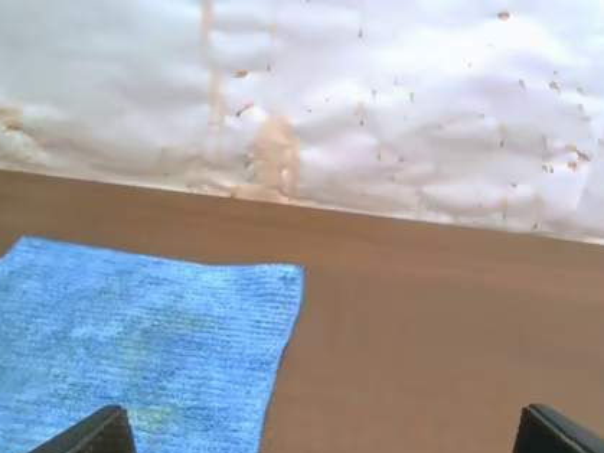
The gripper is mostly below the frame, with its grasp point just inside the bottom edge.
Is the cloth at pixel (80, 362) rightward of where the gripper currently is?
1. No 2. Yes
1. No
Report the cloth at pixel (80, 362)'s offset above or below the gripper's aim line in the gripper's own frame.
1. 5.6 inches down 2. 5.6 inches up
1. 5.6 inches down
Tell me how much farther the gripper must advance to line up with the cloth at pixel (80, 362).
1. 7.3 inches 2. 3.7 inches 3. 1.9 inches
1. 7.3 inches
